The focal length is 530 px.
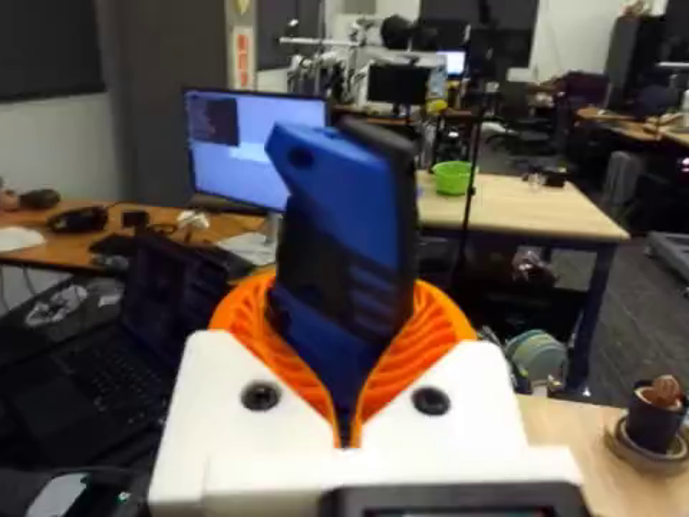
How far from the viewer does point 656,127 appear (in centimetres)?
522.5

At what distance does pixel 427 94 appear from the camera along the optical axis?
520.1 cm

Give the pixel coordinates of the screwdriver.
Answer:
(343, 246)

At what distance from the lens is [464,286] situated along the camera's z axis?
8.040 feet

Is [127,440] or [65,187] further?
[65,187]

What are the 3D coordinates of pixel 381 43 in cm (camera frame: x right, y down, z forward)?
(39.2, -231.9, 564.0)

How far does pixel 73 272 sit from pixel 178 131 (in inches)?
66.25

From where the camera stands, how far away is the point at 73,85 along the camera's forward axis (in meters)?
2.594

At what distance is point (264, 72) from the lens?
4.475 metres

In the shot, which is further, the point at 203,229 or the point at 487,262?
the point at 487,262

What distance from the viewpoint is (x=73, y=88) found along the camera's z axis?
2.595m

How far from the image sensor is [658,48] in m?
6.077

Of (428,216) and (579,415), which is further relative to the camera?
(428,216)

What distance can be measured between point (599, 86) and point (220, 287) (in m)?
6.467

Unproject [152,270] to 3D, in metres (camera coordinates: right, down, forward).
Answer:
(-0.353, 0.023, 0.955)

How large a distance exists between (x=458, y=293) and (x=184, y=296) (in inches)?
69.64

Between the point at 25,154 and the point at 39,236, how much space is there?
962 millimetres

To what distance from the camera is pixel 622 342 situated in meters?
3.193
